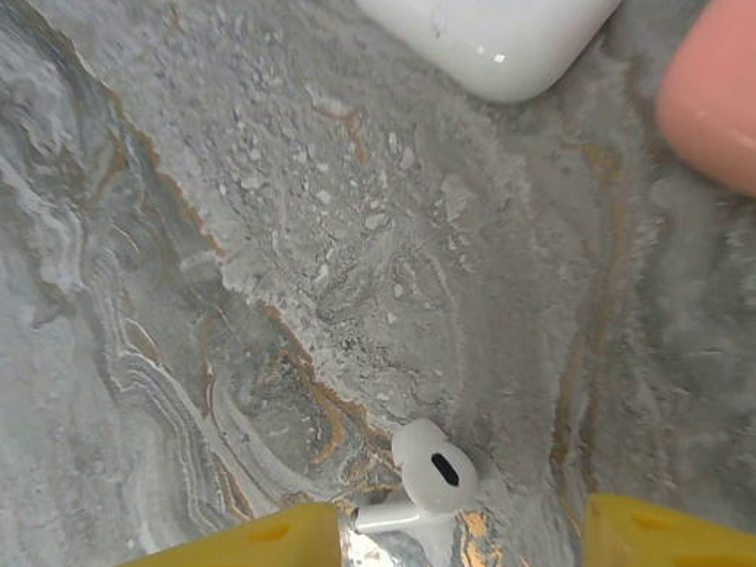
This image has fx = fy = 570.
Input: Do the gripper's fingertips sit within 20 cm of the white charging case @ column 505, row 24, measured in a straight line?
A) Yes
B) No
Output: A)
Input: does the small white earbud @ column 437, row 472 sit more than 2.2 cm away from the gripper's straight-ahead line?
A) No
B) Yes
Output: A)
